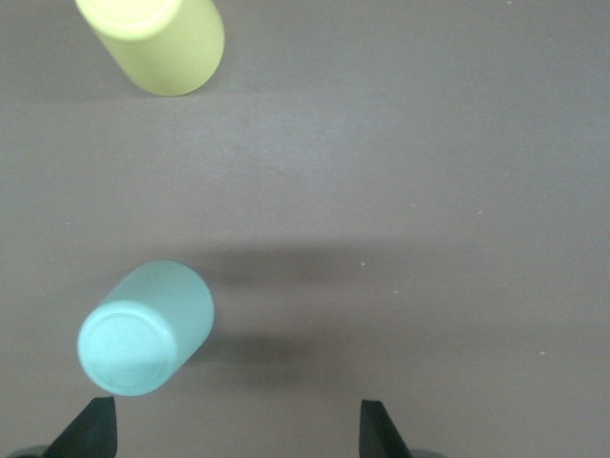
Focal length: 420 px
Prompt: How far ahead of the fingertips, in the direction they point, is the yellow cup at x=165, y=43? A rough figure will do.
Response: I'd say 76 millimeters.

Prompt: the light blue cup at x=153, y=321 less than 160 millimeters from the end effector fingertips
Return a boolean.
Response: True

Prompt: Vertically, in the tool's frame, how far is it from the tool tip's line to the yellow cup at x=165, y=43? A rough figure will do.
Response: Offset is 167 millimeters up.

